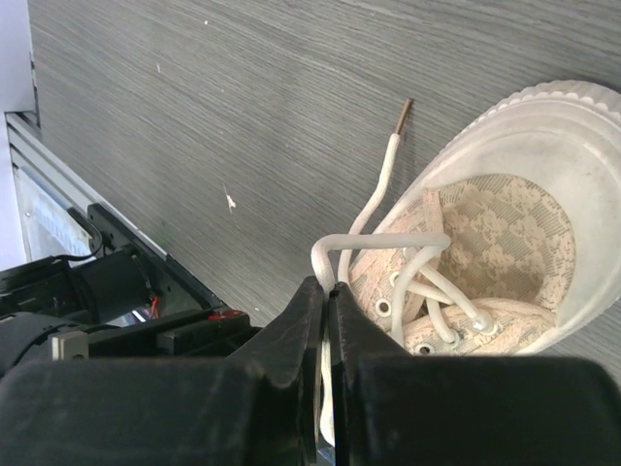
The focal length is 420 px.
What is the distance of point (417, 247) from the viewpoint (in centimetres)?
16.3

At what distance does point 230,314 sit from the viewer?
0.707 feet

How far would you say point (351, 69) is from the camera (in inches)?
9.13

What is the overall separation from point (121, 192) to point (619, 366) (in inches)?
17.04

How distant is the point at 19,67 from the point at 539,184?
0.62 meters

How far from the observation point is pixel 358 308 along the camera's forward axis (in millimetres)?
113

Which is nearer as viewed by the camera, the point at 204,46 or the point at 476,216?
the point at 476,216

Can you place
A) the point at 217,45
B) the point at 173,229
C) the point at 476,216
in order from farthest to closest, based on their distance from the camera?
the point at 173,229 > the point at 217,45 > the point at 476,216

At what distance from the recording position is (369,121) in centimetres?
23.5

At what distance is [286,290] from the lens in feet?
1.06

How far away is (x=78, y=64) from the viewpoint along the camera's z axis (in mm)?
415

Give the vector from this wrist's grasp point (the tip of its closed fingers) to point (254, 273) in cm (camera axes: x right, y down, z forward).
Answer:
(-5.0, 1.3, 19.3)

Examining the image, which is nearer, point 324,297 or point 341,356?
point 341,356

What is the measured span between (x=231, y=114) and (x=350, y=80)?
104 millimetres

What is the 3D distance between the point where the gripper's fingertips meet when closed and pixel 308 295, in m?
0.03

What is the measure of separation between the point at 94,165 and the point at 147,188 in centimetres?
9.7

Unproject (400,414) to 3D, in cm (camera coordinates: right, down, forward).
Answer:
(0.7, 1.4, 3.2)

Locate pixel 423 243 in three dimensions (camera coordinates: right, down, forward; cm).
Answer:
(4.5, 0.4, 16.4)

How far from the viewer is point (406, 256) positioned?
0.609 ft

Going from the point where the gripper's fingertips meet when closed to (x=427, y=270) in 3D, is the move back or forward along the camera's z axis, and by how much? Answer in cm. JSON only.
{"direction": "forward", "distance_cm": 2.6}

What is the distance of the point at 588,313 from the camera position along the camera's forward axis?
152mm

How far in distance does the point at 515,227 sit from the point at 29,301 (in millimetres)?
340

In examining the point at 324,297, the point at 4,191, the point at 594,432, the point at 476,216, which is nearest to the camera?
the point at 594,432

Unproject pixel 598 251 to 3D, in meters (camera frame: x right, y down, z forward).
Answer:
(0.099, 0.006, 0.137)

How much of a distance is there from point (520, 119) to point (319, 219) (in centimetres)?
15.5

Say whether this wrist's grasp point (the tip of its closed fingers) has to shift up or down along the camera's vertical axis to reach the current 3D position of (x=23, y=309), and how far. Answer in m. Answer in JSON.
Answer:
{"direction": "down", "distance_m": 0.036}

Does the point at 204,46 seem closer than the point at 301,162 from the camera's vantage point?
No
